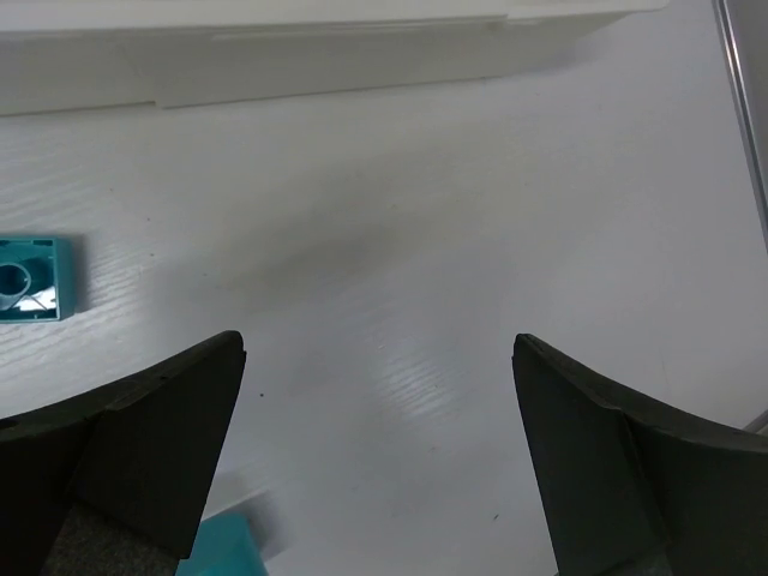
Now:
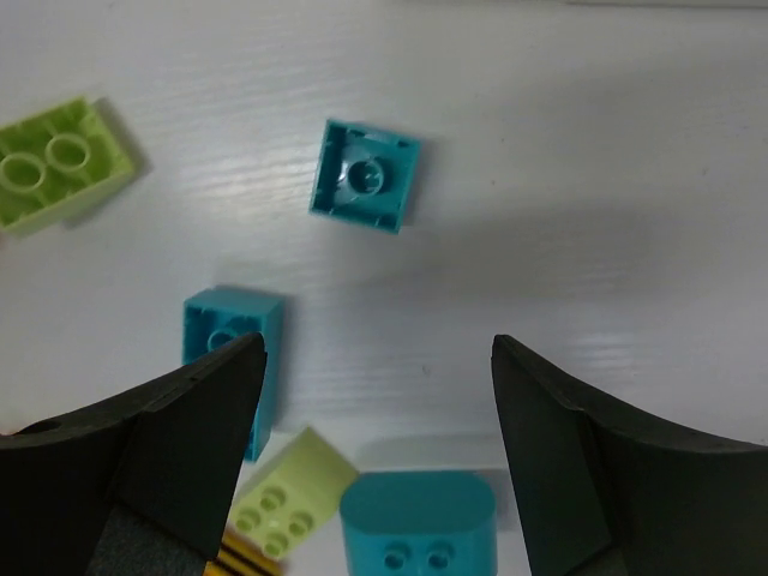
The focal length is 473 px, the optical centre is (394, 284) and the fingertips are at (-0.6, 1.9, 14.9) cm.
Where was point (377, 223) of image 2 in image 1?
[37, 316]
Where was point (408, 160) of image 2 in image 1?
[50, 253]
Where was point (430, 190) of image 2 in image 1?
[91, 274]
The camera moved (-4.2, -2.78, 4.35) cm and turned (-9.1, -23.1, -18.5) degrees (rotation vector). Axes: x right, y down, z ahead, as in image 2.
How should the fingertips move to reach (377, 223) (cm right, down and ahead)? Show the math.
Same point in image 1: (37, 316)
Lens distortion: small
Corrected for the turn = (37, 316) rotated by (9.1, 23.1, 18.5) degrees = (288, 173)
Parallax in x = 288 − 377 = -89 px
Pixels from centre = 288 − 394 = -106 px
Depth = (focal length × move right − pixels from centre × move ahead) / parallax = (473 × (-4.2) − (-106) × 4.35) / (-89) = (-1986.6 − (-461.1)) / (-89) = -1525.5 / (-89) = 17.1 cm
Right of the camera = (x − centre x) × depth / focal length = (377 − 394) × 17.1 / 473 = -0.6 cm
Down from the camera = (y − centre y) × depth / focal length = (223 − 284) × 17.1 / 473 = -2.2 cm
From the fingertips = (right, down, depth) − fingertips = (-0.6, -2.2, 17.1) − (-0.6, 1.9, 14.9) = (0.0, -4.1, 2.2) cm
Between the fingers? no
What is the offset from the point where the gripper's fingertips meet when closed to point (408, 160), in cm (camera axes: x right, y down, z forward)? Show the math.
Same point in image 1: (50, 253)
Lens distortion: small
Corrected for the turn = (50, 253) rotated by (9.1, 23.1, 18.5) degrees = (310, 122)
Parallax in x = 310 − 408 = -98 px
Pixels from centre = 310 − 394 = -84 px
Depth = (focal length × move right − pixels from centre × move ahead) / parallax = (473 × (-4.2) − (-84) × 4.35) / (-98) = (-1986.6 − (-365.4)) / (-98) = -1621.2 / (-98) = 16.5 cm
Right of the camera = (x − centre x) × depth / focal length = (408 − 394) × 16.5 / 473 = 0.5 cm
Down from the camera = (y − centre y) × depth / focal length = (160 − 284) × 16.5 / 473 = -4.3 cm
From the fingertips = (right, down, depth) − fingertips = (0.5, -4.3, 16.5) − (-0.6, 1.9, 14.9) = (1.1, -6.2, 1.6) cm
Between the fingers? no
